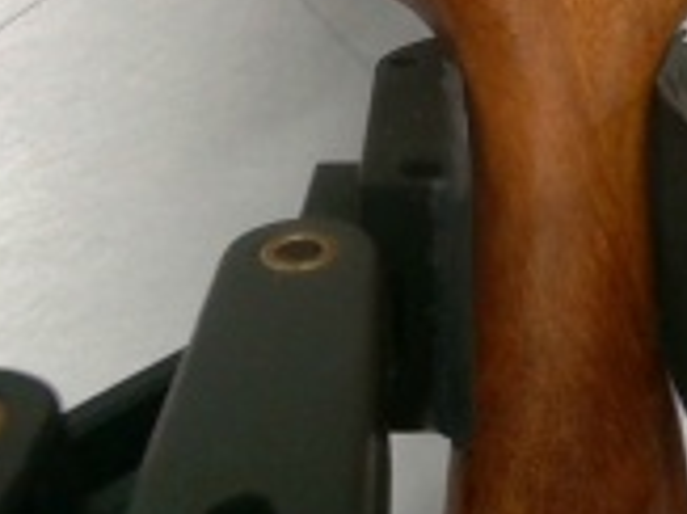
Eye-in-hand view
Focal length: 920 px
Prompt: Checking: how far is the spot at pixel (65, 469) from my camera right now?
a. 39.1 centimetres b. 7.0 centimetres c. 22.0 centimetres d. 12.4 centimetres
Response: b

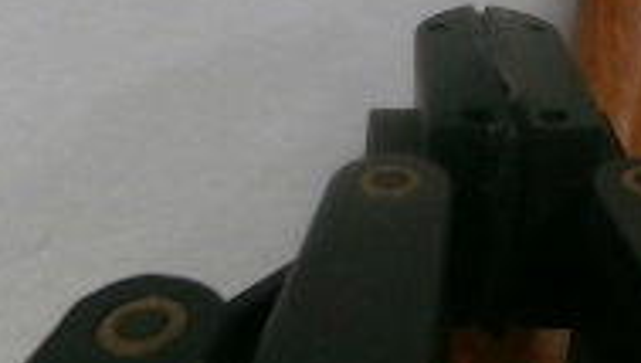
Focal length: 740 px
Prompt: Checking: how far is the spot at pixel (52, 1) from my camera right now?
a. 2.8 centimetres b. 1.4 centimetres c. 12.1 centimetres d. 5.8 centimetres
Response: c

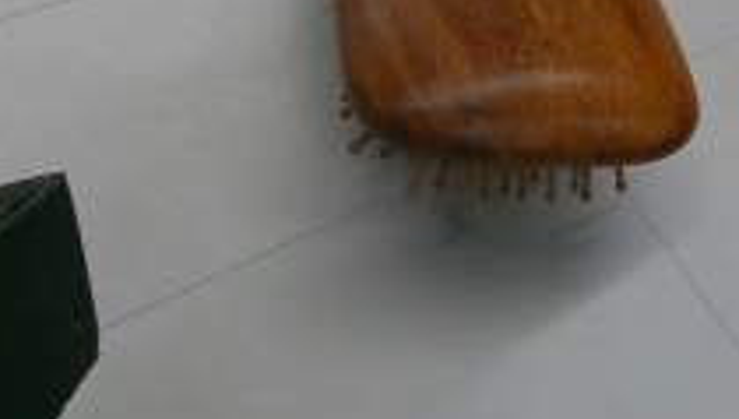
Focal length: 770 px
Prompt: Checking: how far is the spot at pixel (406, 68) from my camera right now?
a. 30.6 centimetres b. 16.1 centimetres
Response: b

